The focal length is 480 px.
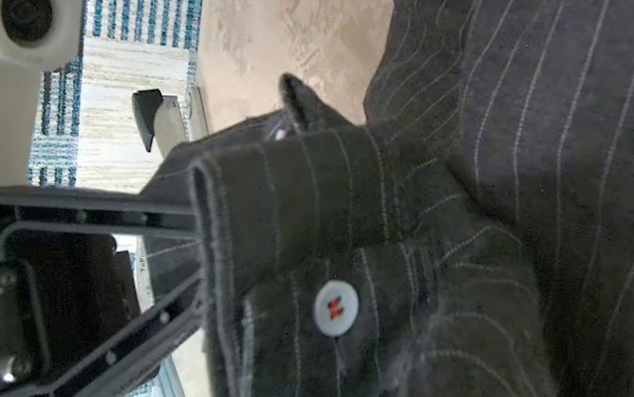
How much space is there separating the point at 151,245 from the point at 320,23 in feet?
0.65

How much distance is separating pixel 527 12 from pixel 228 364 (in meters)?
0.14

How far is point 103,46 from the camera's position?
0.59 meters

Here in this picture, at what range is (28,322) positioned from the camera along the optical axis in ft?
0.49

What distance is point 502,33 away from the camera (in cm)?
16.4

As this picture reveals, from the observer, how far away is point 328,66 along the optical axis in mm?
296

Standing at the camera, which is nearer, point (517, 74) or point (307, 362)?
point (307, 362)

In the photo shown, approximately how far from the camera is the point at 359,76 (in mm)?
265

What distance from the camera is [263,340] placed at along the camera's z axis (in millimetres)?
107

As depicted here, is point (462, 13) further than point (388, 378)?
Yes

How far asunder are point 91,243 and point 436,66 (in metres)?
0.14

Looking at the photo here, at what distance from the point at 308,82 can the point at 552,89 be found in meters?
0.20

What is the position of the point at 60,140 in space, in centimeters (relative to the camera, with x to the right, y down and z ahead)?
(-28.5, -6.7, 61.5)

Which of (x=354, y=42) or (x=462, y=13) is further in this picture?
(x=354, y=42)

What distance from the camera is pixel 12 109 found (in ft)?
0.61

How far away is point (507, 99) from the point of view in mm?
155

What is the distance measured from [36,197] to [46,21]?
0.07m

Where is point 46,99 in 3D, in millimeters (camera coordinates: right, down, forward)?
(-290, -107, 592)

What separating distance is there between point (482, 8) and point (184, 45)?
518 mm

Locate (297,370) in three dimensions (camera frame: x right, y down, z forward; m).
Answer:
(-0.003, 0.034, 0.110)

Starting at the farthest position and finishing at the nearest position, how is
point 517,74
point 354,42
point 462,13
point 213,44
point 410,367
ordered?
point 213,44
point 354,42
point 462,13
point 517,74
point 410,367

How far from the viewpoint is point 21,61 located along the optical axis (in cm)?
17.5

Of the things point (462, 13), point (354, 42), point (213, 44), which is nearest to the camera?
point (462, 13)
